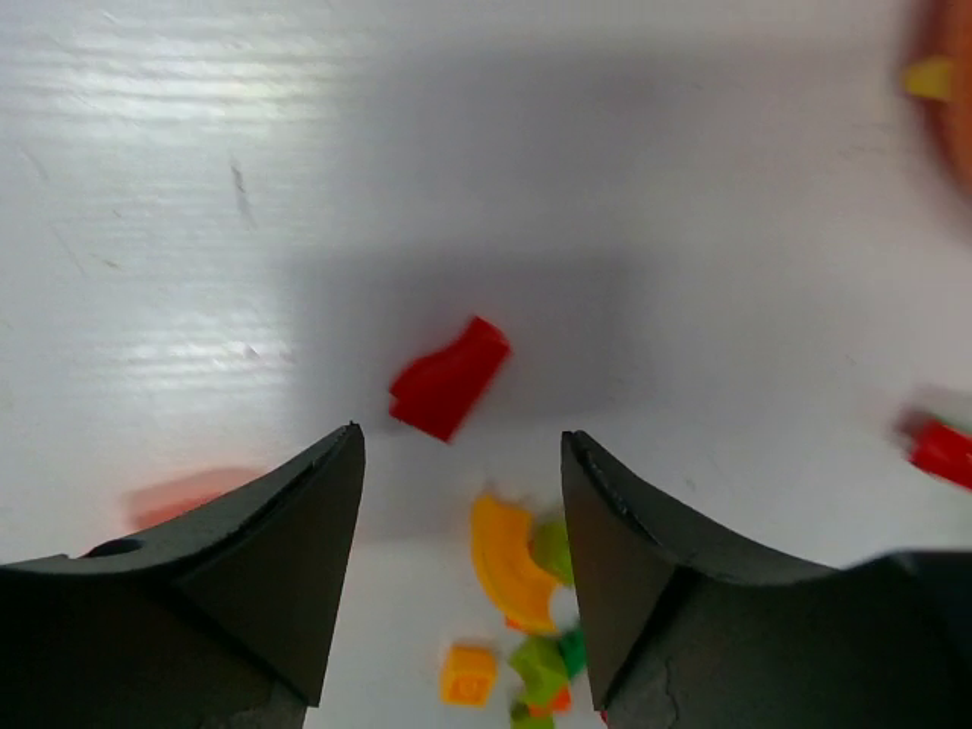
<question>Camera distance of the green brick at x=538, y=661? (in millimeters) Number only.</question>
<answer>206</answer>
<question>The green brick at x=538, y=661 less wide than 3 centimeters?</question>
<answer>yes</answer>
